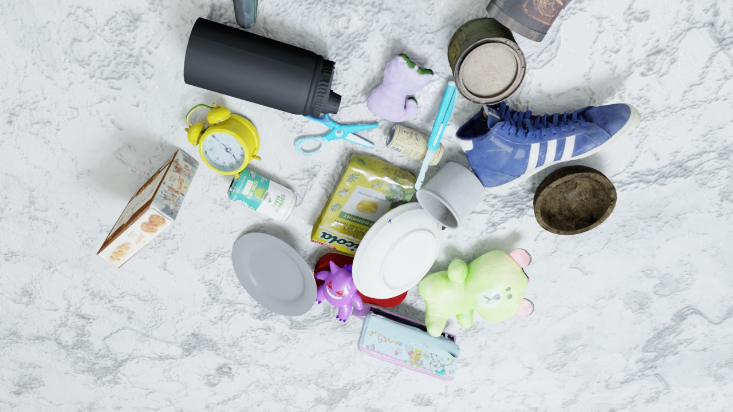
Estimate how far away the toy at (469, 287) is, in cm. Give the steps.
Edges: (417, 287), (531, 260)
Physical span across the line of sight: about 20.7 cm
Span in the image = sqrt((531 - 417)^2 + (287 - 260)^2) = 117 px
Focal length: about 530 px
Depth = focal length * physical span / span in the image = 530 * 20.7 / 117 = 93.8 cm
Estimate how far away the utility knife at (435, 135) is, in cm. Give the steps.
Edges: (454, 82), (418, 189)
Physical span across the line of sight: about 16.2 cm
Span in the image = sqrt((454 - 418)^2 + (189 - 82)^2) = 113 px
Depth = focal length * physical span / span in the image = 530 * 16.2 / 113 = 76.0 cm
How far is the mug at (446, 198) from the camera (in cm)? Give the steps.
Edges: (431, 215), (473, 173)
Physical span across the line of sight: about 9.2 cm
Span in the image = sqrt((473 - 431)^2 + (215 - 173)^2) = 59 px
Depth = focal length * physical span / span in the image = 530 * 9.2 / 59 = 82.6 cm
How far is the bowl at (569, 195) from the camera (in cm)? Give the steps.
Edges: (533, 200), (616, 200)
Physical span across the line of sight: about 13.0 cm
Span in the image = 616 - 533 = 83 px
Depth = focal length * physical span / span in the image = 530 * 13.0 / 83 = 83.0 cm
